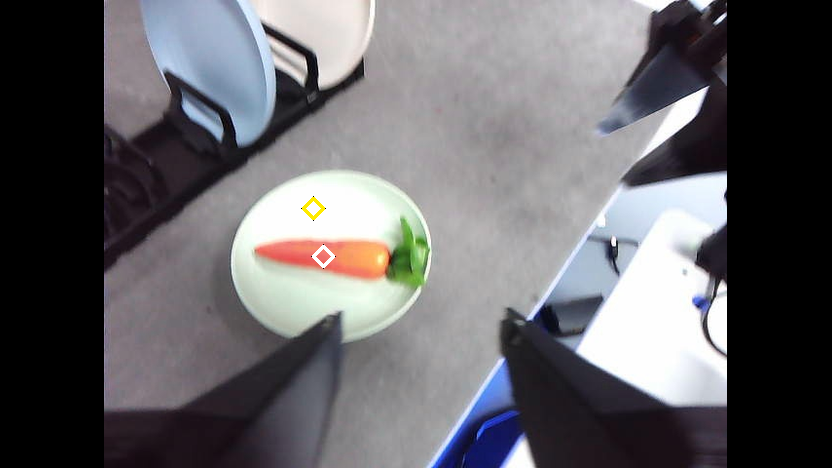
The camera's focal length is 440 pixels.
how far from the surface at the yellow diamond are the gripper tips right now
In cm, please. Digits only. 39.3
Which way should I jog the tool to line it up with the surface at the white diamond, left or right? left
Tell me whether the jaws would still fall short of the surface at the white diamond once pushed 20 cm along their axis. yes
